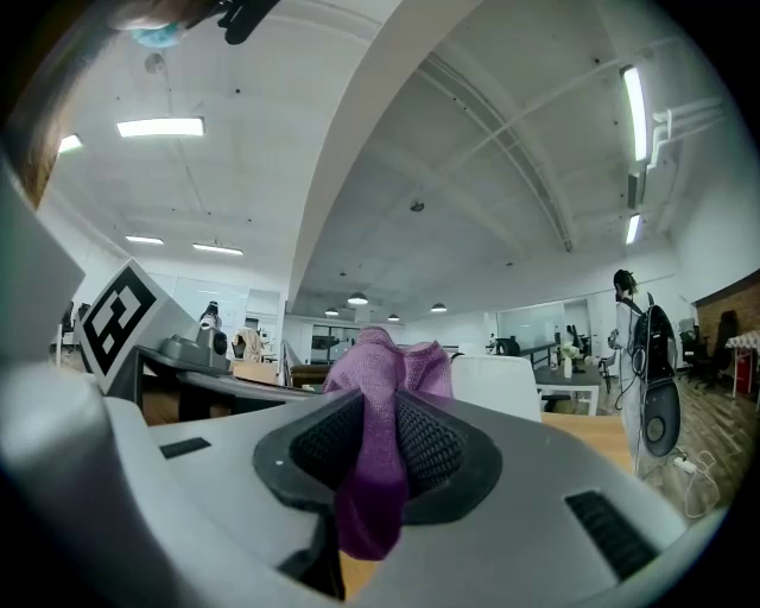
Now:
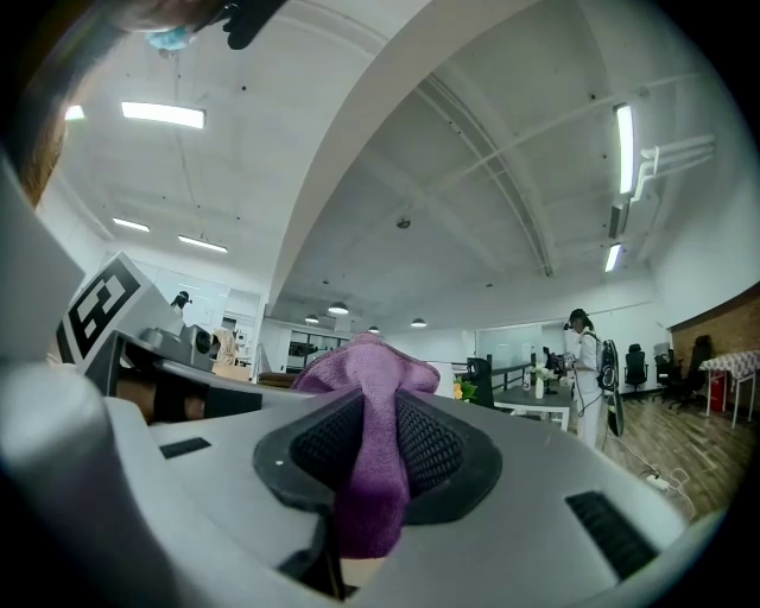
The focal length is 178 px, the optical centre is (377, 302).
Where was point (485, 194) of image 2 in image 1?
[497, 169]
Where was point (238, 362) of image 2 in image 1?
[264, 359]
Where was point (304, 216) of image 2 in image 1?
[318, 208]
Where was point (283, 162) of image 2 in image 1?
[288, 158]
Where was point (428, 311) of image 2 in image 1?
[447, 296]
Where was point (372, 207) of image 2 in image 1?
[383, 193]
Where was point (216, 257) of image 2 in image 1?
[232, 260]
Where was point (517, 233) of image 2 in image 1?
[534, 208]
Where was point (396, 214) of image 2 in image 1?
[408, 198]
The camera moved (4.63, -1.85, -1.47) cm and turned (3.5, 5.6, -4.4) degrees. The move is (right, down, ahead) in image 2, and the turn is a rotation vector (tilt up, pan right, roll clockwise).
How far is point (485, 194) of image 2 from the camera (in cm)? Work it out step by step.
Match in image 1: (497, 169)
Lens distortion: too large to triangulate
Estimated depth ≈ 239.1 cm
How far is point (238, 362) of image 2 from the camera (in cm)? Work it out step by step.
Match in image 1: (264, 359)
Lens distortion: too large to triangulate
Estimated depth ≈ 253.1 cm
